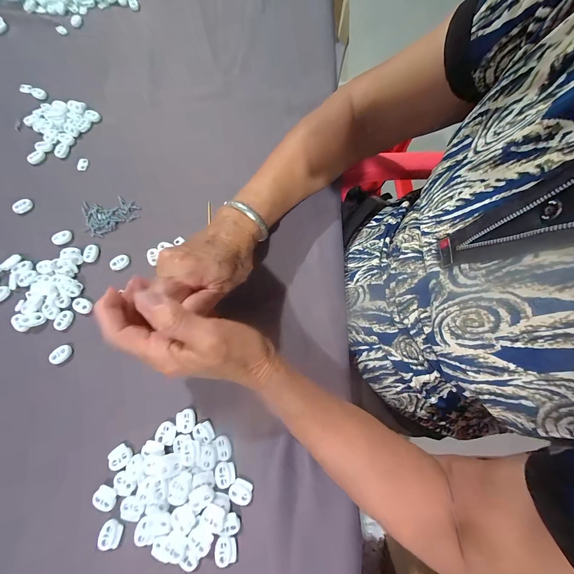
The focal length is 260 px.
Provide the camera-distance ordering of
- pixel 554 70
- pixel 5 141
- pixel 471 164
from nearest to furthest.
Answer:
pixel 554 70, pixel 471 164, pixel 5 141

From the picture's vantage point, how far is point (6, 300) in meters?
0.301

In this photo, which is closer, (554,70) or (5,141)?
(554,70)

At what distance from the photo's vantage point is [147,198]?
544 mm

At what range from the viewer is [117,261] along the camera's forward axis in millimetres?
309

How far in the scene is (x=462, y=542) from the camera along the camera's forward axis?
193mm

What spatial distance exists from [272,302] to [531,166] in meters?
0.243

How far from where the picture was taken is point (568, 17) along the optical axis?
154 millimetres

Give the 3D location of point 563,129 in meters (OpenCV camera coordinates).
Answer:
(0.171, -0.097, 0.158)

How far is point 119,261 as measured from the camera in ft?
1.013

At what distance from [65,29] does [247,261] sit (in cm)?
55.0

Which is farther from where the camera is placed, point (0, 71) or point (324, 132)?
point (0, 71)

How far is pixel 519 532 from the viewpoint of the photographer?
167 mm

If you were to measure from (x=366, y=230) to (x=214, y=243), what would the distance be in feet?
0.711

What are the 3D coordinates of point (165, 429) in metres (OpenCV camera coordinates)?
(-0.123, 0.145, 0.260)

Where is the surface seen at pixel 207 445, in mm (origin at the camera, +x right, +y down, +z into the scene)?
(-79, 158, 254)

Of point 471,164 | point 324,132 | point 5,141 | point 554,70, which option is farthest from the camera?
point 5,141

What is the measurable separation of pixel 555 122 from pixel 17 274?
514mm

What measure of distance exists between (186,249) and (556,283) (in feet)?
0.831

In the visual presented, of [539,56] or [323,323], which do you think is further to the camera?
[323,323]

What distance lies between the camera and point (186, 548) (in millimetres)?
230

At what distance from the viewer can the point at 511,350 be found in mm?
172

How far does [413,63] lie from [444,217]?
159mm
